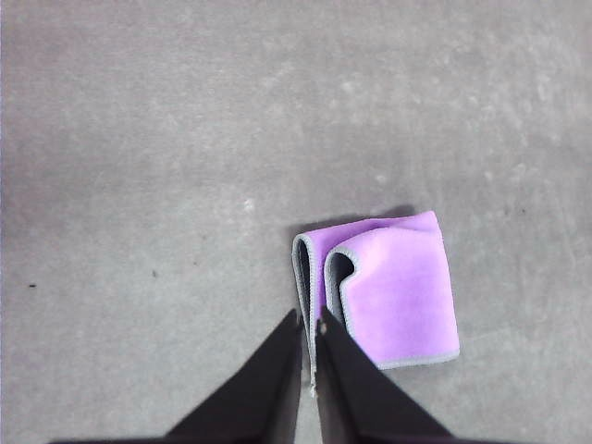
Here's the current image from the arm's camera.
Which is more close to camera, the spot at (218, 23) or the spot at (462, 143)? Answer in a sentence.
When the spot at (218, 23) and the spot at (462, 143) are compared by distance to the camera, the closer is the spot at (218, 23).

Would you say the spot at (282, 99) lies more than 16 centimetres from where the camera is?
Yes.

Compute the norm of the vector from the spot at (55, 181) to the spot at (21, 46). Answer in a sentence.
The segment joining the spot at (55, 181) and the spot at (21, 46) has a length of 9.8 centimetres.

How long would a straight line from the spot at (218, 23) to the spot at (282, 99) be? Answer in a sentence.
The straight-line distance between the spot at (218, 23) and the spot at (282, 99) is 7.9 centimetres.

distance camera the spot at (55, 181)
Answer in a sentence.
The depth of the spot at (55, 181) is 28.6 centimetres.

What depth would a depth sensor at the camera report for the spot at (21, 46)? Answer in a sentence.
The z-distance from the camera to the spot at (21, 46) is 29.0 centimetres.

